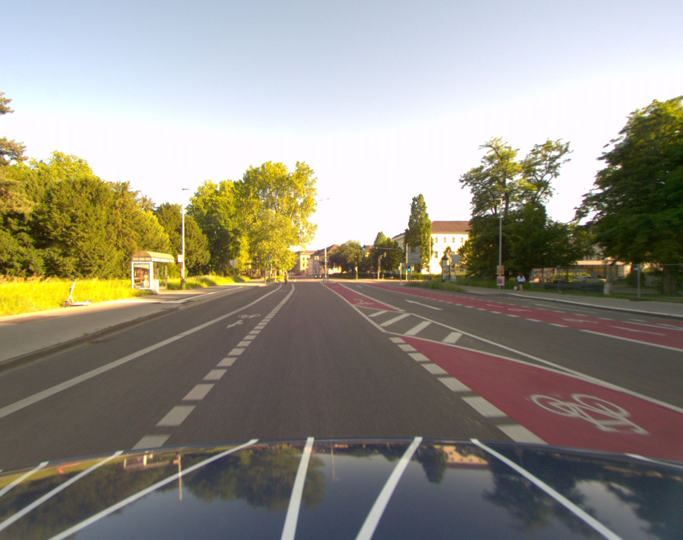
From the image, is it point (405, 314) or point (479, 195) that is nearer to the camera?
point (405, 314)

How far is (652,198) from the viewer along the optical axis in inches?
1027

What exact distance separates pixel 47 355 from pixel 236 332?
415 cm

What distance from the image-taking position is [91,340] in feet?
24.1

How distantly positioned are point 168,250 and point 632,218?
57368 mm

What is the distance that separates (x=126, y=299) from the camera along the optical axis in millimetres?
16733

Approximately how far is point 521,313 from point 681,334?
4388 millimetres

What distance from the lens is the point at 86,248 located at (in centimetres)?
3854

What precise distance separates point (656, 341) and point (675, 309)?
1098 cm

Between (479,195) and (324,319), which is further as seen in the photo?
(479,195)

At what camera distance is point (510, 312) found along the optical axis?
1403 cm

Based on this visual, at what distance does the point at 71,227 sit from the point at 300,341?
48.3 metres

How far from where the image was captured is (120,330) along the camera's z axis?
8.69 meters

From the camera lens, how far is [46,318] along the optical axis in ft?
32.6

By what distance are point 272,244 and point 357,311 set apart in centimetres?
5214

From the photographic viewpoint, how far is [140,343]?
7.55 m

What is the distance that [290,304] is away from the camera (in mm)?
15898

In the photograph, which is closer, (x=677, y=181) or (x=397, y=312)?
(x=397, y=312)

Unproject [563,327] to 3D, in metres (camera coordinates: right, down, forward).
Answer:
(6.63, 1.74, 10.33)

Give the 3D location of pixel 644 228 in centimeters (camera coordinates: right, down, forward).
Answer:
(2228, -300, 2626)

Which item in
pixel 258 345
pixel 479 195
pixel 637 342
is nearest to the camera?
pixel 258 345

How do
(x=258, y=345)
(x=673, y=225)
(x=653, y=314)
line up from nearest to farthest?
(x=258, y=345) < (x=653, y=314) < (x=673, y=225)

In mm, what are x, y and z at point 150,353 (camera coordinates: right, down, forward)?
(-4204, 1820, 6533)
